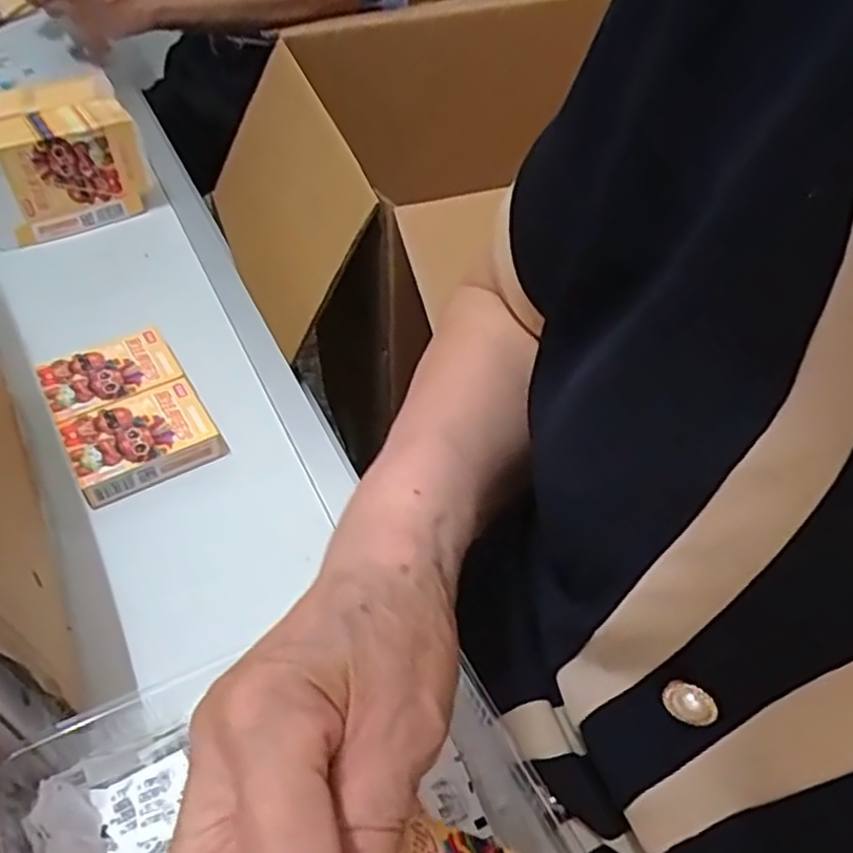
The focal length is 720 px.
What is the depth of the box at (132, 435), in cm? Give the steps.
Opposite edges: (71, 469), (208, 413)
Physical span ≈ 9.8 cm
Span in the image = √((208 - 71)² + (469 - 413)²) = 148 px
Depth = focal length · physical span / span in the image = 720 · 9.8 / 148 = 47.7 cm
